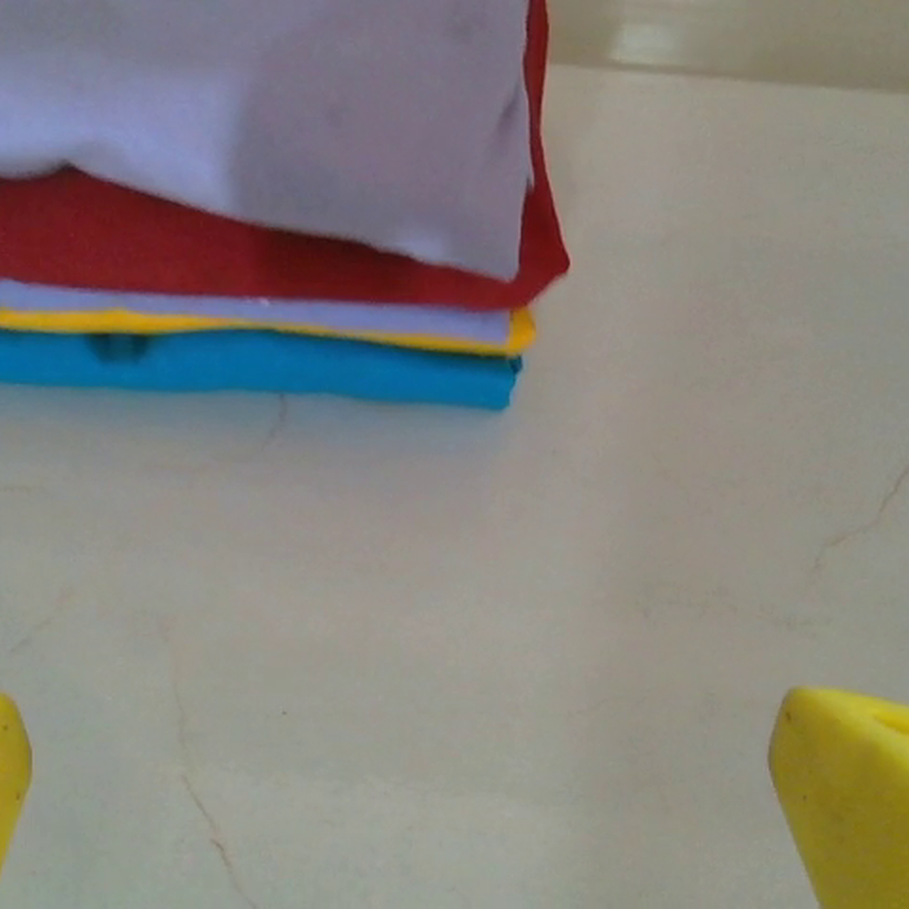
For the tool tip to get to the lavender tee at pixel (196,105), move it 5 cm to the left, 7 cm up and 12 cm forward.
